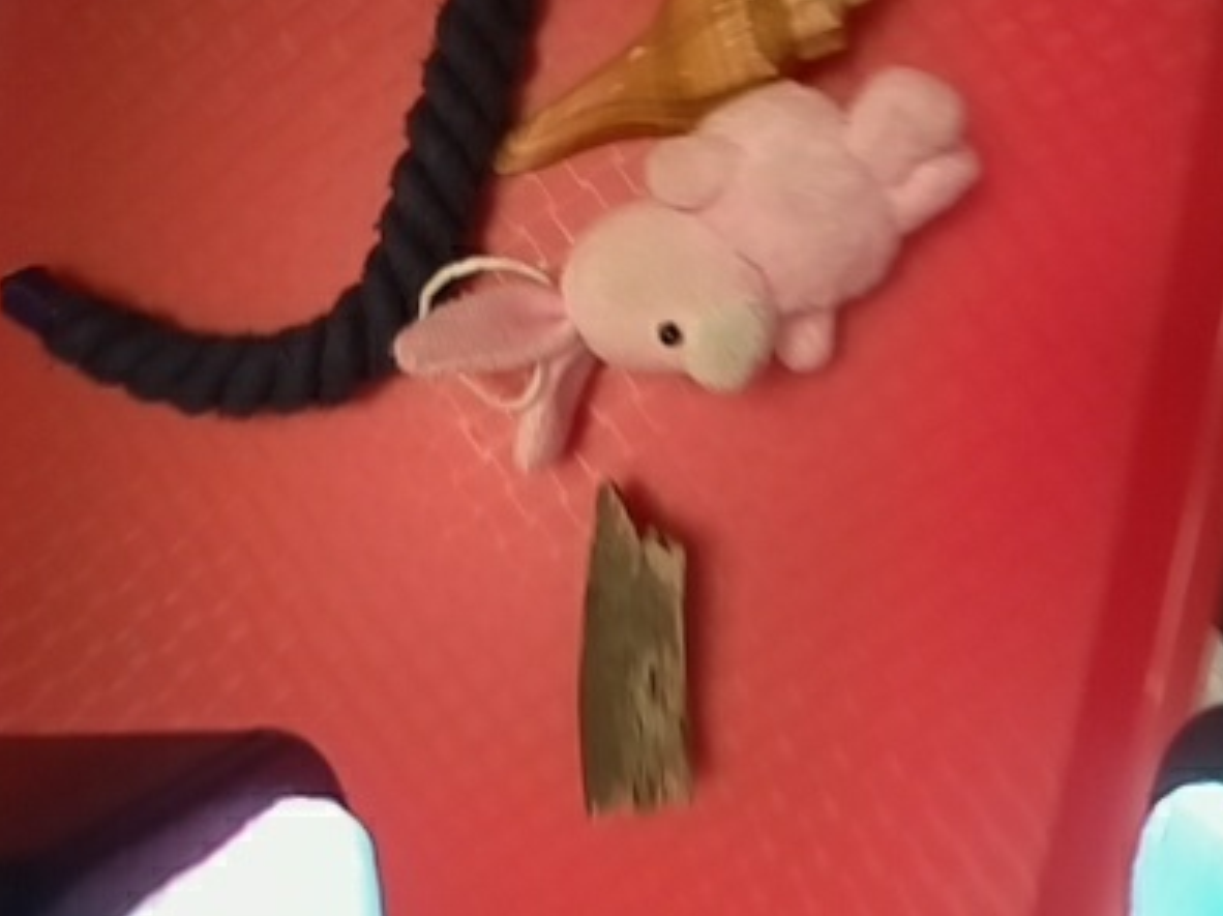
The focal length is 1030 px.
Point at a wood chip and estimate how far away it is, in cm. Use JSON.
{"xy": [634, 653], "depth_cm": 20.5}
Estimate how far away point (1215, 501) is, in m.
0.198
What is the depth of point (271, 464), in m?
0.221
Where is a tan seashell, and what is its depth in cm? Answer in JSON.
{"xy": [712, 35], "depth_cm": 18.2}
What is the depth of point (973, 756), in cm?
21.8
